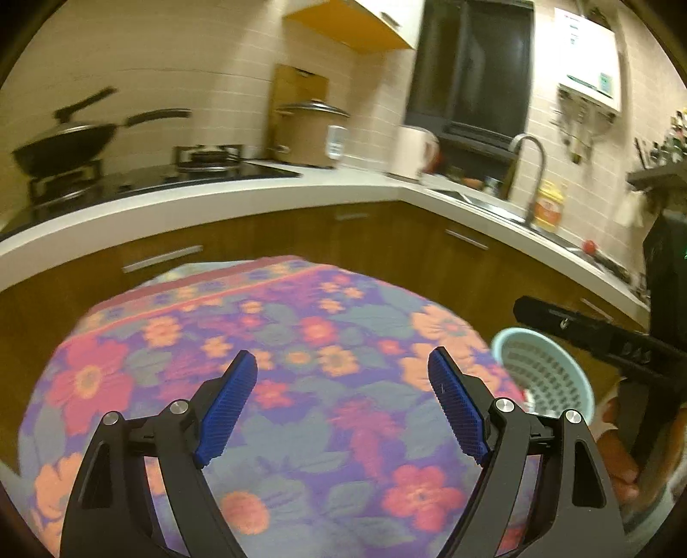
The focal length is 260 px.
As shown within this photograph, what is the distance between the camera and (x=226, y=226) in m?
0.442

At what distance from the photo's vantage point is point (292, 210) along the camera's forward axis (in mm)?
550

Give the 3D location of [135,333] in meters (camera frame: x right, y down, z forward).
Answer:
(-0.250, 0.059, 0.240)

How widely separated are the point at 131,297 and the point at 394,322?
14.88 inches

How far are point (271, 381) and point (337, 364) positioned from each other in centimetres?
7.2

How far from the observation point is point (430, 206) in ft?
2.629

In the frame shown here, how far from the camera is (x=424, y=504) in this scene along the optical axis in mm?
147

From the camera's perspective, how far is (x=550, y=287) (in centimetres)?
61.6

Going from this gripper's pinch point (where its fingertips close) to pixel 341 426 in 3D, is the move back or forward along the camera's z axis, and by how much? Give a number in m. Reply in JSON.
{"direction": "forward", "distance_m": 0.078}

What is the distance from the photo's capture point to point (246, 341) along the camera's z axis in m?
0.275

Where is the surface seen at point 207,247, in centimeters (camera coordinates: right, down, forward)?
(-24.4, -6.7, 42.7)

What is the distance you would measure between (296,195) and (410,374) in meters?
0.418

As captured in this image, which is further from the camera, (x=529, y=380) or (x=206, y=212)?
(x=529, y=380)

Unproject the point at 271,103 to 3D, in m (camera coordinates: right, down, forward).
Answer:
(-0.304, -0.757, 0.890)

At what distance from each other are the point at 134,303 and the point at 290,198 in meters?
0.359

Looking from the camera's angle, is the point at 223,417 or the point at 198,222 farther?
the point at 198,222

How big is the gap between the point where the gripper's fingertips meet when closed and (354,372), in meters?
0.145

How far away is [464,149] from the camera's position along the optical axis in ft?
3.880

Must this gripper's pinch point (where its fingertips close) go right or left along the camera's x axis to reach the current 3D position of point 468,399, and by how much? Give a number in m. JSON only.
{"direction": "right", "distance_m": 0.043}

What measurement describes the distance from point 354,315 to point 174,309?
9.44 inches

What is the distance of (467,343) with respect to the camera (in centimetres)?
32.9

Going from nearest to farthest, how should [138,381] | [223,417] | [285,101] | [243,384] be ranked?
[223,417] < [243,384] < [138,381] < [285,101]

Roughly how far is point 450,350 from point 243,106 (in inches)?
42.53

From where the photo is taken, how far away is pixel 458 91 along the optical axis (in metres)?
1.082

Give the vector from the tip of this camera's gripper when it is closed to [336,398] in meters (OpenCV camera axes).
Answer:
(-0.007, 0.073, 0.103)

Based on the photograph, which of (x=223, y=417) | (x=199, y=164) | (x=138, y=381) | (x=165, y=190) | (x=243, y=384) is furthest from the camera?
(x=199, y=164)
